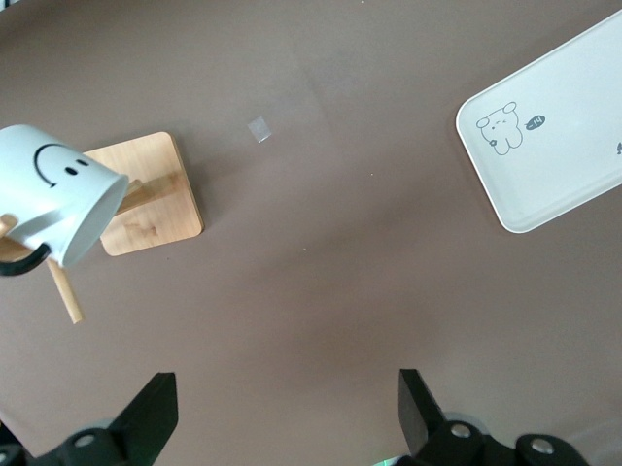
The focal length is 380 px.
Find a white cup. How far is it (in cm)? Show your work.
Position in the image: (63, 196)
Edges: (64, 145), (64, 266)
Size in pixels = 266 − 145 = 121 px
True size ≈ 9.0 cm
Depth = focal length × true size / size in pixels = 380 × 9.0 / 121 = 28.3 cm
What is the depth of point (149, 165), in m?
0.550
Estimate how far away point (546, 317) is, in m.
0.612
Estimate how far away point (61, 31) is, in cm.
50.9
